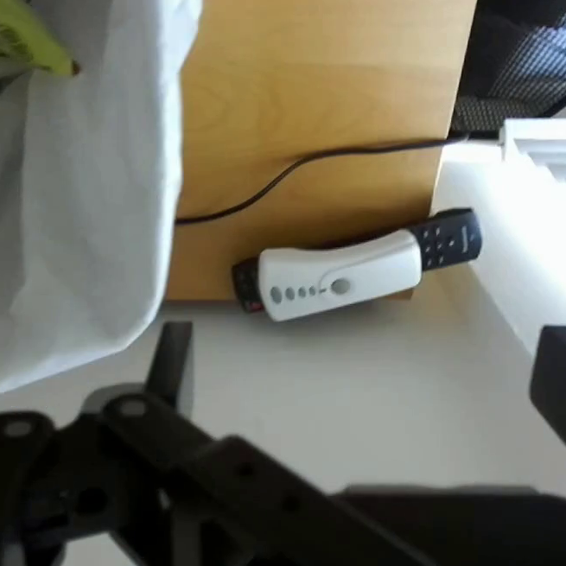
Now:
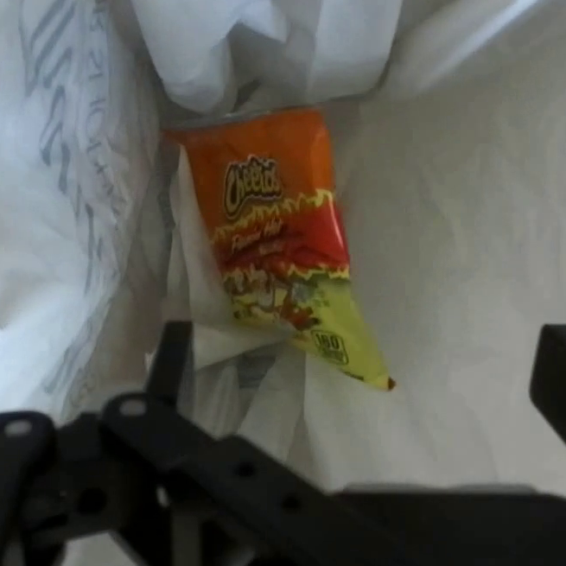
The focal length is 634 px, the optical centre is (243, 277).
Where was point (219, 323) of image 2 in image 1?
out of view
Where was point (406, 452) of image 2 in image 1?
[81, 123]
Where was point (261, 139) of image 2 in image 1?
out of view
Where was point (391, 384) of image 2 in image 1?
[78, 67]
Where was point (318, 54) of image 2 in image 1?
out of view
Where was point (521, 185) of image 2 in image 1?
out of view
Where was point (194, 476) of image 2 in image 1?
on the gripper
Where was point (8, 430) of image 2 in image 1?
on the gripper
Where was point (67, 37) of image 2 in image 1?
out of view
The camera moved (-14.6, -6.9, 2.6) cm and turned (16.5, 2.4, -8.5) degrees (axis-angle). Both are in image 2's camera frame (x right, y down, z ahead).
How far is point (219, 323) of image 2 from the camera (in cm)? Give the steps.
In image 1: out of view, so can't triangulate
Depth by eye ≈ 35.0 cm
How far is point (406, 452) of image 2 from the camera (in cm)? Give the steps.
In image 1: (81, 123)
Lens distortion: small
Corrected for the turn = (81, 123) rotated by (-16.5, -2.4, 8.5) degrees = (69, 284)
Shift in x = 69 - 406 = -337 px
Pixels from centre = 69 - 243 = -174 px
Depth = (focal length · move right - pixels from centre · move ahead) / shift = (634 · (-14.6) - (-174) · 2.6) / (-337) = (-9256.4 - (-452.4)) / (-337) = -8804 / (-337) = 26.1 cm
